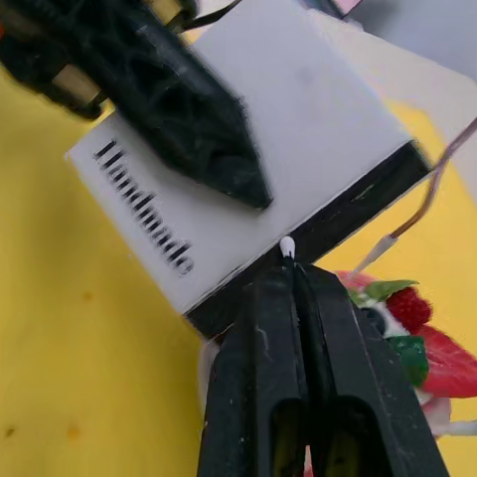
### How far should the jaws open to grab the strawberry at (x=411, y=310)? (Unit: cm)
approx. 1.7 centimetres

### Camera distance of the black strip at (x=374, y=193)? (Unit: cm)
approx. 10.6 centimetres

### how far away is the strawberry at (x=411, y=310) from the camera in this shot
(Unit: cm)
approx. 15.9 centimetres

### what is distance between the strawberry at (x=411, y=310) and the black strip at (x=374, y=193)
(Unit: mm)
approx. 75 millimetres

